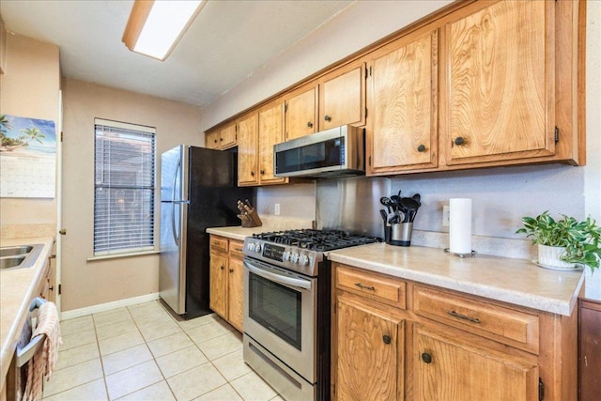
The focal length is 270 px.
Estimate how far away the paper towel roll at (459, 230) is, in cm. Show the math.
Edge pixels: (460, 198), (460, 254)
True span ≈ 29.8 cm
Span in the image = 254 - 198 = 56 px
Distance = focal length * true span / span in the image = 270 * 29.8 / 56 = 143.7 cm
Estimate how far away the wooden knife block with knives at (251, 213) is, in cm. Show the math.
Edge pixels: (240, 200), (252, 227)
True span ≈ 32.9 cm
Span in the image = sqrt((252 - 240)^2 + (227 - 200)^2) = 30 px
Distance = focal length * true span / span in the image = 270 * 32.9 / 30 = 296.1 cm
